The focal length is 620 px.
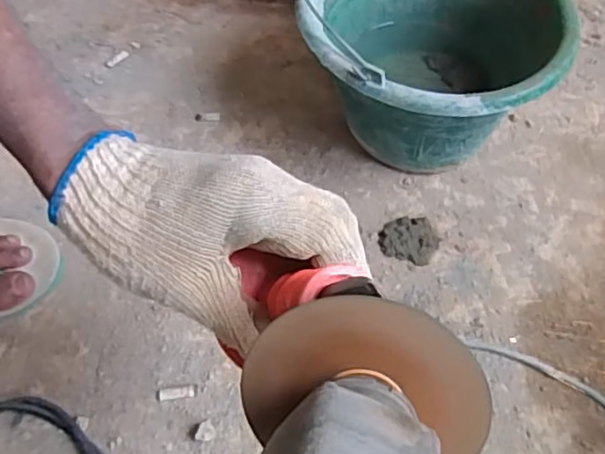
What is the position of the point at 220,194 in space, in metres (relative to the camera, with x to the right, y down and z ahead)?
(-0.036, -0.015, 0.282)

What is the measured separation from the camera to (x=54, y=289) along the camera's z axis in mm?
603

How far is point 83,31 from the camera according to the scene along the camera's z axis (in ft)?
2.477

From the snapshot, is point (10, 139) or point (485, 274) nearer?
point (10, 139)

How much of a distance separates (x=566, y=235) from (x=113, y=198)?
19.75 inches

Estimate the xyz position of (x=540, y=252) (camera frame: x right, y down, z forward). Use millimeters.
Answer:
(248, 25, 627)

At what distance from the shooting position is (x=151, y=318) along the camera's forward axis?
1.939ft

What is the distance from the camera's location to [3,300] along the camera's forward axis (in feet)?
1.878

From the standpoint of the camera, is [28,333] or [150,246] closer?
[150,246]

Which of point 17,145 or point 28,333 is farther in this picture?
point 28,333

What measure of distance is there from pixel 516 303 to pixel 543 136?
21.4cm

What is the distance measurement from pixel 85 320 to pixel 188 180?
1.151ft

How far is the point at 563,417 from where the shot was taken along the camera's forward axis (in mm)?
542

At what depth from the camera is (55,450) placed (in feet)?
1.750

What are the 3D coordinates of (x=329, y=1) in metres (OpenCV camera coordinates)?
(0.028, -0.231, 0.615)

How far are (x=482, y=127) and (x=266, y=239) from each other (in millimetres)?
363

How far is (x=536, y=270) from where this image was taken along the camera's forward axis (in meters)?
0.616

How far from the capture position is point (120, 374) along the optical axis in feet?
1.859

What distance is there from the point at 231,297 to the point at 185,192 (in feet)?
0.178

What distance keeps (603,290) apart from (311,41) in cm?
38.0

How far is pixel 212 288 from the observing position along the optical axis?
0.969 ft
